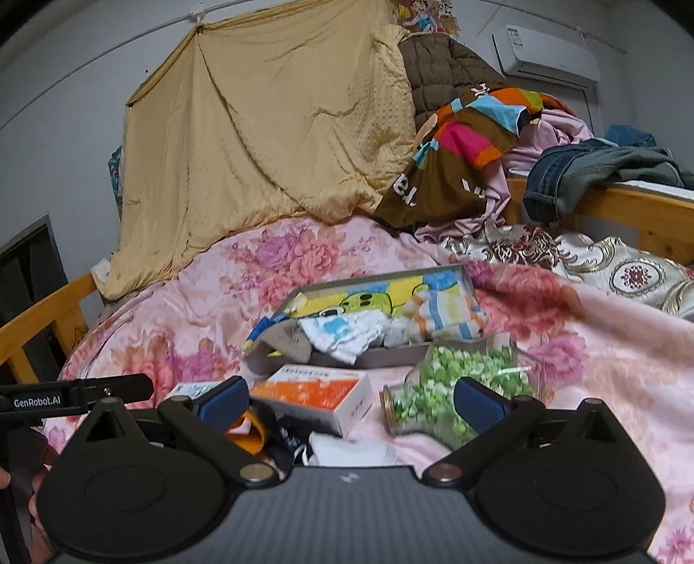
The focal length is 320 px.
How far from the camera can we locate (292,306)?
0.647 metres

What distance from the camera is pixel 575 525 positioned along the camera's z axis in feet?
0.107

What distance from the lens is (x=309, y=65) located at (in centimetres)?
106.6

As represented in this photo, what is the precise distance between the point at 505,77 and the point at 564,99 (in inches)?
20.70

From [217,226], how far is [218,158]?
1.001 feet

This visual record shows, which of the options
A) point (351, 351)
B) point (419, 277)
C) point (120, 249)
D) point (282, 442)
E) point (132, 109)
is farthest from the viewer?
point (132, 109)

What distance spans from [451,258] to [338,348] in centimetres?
33.3

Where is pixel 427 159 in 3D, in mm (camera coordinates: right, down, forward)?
(199, -368, 768)

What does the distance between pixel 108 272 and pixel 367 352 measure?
838mm

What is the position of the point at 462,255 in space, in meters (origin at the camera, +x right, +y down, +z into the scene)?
(0.216, -0.089, 0.599)

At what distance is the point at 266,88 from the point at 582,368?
1.351 meters

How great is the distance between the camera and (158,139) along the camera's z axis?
1.055m

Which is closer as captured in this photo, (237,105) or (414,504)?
(414,504)

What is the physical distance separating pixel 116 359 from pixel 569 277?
2.319 ft

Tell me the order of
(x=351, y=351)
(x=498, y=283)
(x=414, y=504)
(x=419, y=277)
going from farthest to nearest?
(x=419, y=277) > (x=498, y=283) > (x=351, y=351) > (x=414, y=504)

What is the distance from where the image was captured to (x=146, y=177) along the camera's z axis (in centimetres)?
105.4

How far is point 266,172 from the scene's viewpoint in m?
1.011

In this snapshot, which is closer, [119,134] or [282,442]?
[282,442]

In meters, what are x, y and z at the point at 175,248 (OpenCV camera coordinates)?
(-0.566, -0.168, 0.916)

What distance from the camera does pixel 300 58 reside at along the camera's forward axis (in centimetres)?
106.4

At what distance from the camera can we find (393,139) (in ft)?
2.932

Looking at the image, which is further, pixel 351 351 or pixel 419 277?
pixel 419 277

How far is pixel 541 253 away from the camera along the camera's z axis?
44.1 cm
